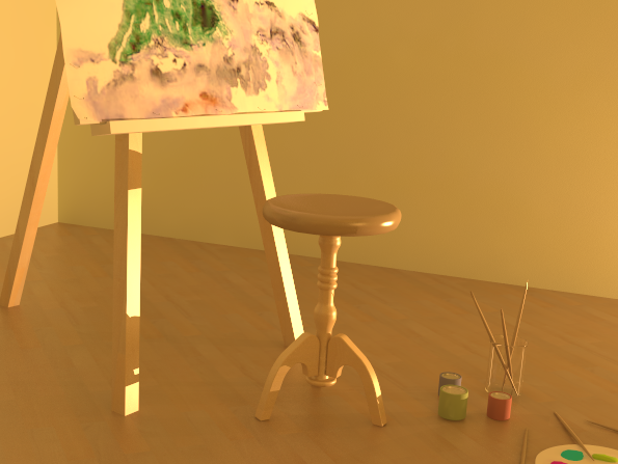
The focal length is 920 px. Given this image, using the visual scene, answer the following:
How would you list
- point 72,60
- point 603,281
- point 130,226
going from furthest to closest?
point 603,281, point 130,226, point 72,60

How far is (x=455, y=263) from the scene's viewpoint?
3961 millimetres

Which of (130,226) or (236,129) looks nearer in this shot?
(130,226)

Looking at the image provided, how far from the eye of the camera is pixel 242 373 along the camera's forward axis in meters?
2.66

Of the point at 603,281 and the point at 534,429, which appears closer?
the point at 534,429

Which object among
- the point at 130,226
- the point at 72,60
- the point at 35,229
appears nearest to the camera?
the point at 72,60

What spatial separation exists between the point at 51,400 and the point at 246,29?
46.2 inches

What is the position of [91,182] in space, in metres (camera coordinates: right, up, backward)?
(-1.08, 0.25, -4.53)

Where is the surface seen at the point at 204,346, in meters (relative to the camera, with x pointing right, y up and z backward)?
(-0.33, -0.36, -2.88)

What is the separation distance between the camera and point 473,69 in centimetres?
380

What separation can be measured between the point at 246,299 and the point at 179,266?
55 cm

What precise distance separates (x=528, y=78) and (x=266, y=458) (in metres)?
2.20

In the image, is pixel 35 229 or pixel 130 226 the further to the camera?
pixel 35 229

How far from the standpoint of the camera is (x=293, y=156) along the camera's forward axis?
4.14 metres

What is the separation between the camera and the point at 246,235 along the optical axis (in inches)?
169

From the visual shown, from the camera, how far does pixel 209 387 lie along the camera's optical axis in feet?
8.32

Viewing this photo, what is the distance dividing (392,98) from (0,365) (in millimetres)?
2058

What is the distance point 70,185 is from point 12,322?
5.53ft

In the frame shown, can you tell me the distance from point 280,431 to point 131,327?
46cm

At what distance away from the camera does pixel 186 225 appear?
4.39 m

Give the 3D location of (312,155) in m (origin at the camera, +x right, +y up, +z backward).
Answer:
(0.01, 0.34, -4.11)

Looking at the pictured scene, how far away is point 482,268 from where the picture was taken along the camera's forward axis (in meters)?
3.93

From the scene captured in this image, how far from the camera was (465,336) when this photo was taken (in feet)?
10.3
